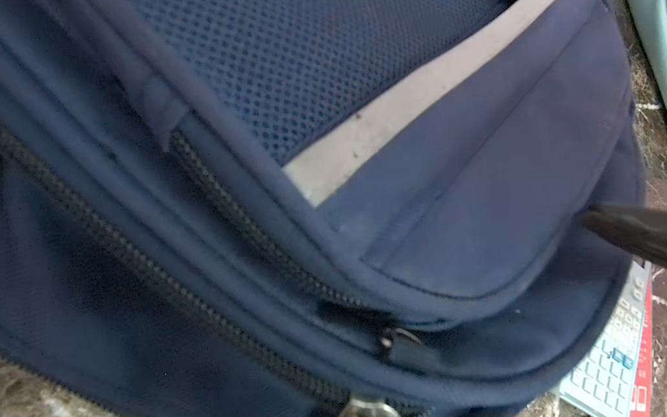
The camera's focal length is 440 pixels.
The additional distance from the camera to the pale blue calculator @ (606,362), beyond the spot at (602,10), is 109 millimetres.
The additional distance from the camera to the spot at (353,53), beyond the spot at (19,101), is 27 millimetres.
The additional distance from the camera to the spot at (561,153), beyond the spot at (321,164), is 43 millimetres.
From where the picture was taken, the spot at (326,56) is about 100 millimetres away.
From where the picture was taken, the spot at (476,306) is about 93 millimetres away.
